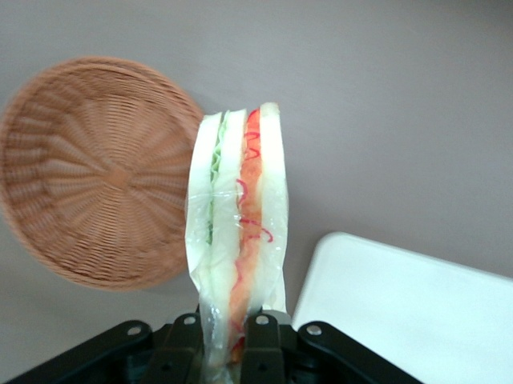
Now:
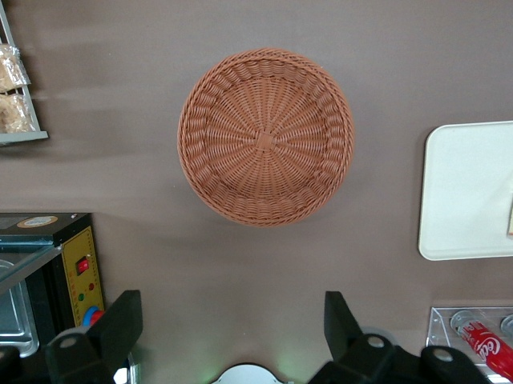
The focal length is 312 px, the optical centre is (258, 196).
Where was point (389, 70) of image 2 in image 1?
[295, 145]
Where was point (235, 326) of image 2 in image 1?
out of view
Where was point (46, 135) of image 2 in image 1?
out of view
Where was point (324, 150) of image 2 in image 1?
hidden
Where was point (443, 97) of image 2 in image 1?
[350, 198]
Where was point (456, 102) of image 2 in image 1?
[364, 209]
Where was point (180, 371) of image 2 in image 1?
out of view
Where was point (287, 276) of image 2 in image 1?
hidden
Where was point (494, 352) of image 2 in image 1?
out of view
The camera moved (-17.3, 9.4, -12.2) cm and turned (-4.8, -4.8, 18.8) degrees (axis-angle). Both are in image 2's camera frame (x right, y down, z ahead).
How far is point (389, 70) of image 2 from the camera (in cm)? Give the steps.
Same point in image 1: (295, 145)
Lens distortion: small
Without the rotation = (295, 145) rotated by (4.8, 4.8, -18.8) degrees = (299, 104)
Parallax in x = 299 − 389 = -90 px
Pixels from centre = 299 − 258 = 41 px
Depth = (focal length × move right − pixels from centre × move ahead) ÷ parallax = (312 × (-17.3) − 41 × (-12.2)) ÷ (-90) = (-5397.6 − (-500.2)) ÷ (-90) = -4897.4 ÷ (-90) = 54.4 cm
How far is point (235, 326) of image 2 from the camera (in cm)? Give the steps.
Same point in image 1: out of view, so can't triangulate
Depth by eye ≈ 67.4 cm
